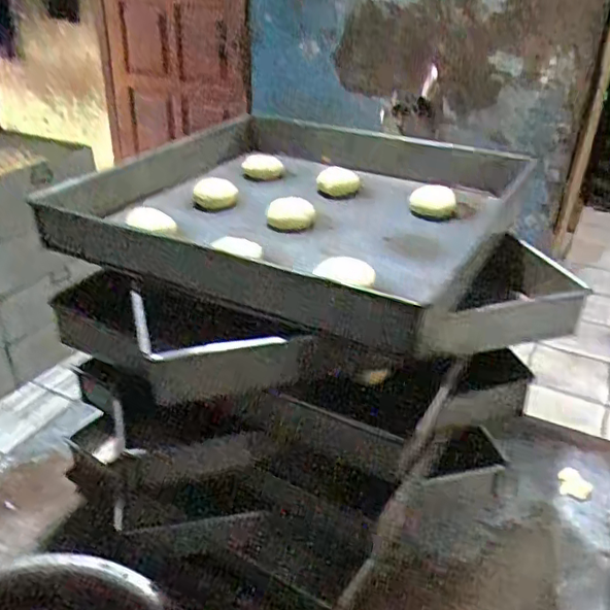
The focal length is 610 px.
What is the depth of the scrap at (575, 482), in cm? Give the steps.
Edge pixels: (558, 486), (593, 487)
True size ≈ 4.9 cm
Size in pixels = √((593 − 558)² + (487 − 486)²) = 35 px
Distance from the camera = focal length × true size / size in pixels = 610 × 4.9 / 35 = 85.4 cm
